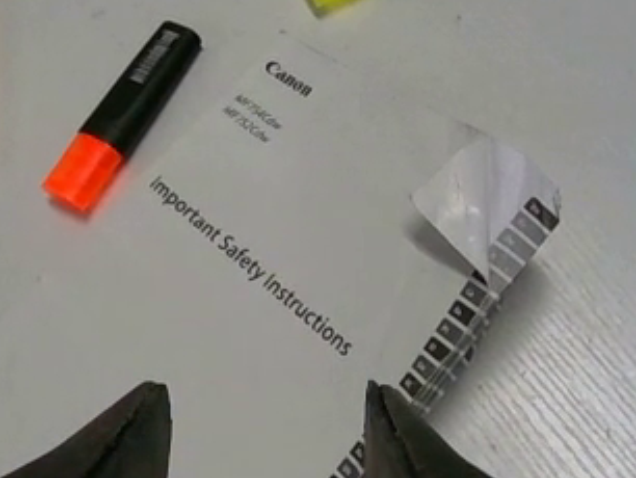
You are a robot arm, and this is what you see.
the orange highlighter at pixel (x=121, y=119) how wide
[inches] 1.0 inches
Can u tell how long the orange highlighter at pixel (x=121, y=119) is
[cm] 10.5 centimeters
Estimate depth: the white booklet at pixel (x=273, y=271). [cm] 34.3 centimeters
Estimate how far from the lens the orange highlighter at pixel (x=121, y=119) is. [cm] 38.4 centimeters
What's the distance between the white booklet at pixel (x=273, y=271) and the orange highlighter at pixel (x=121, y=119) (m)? 0.112 meters
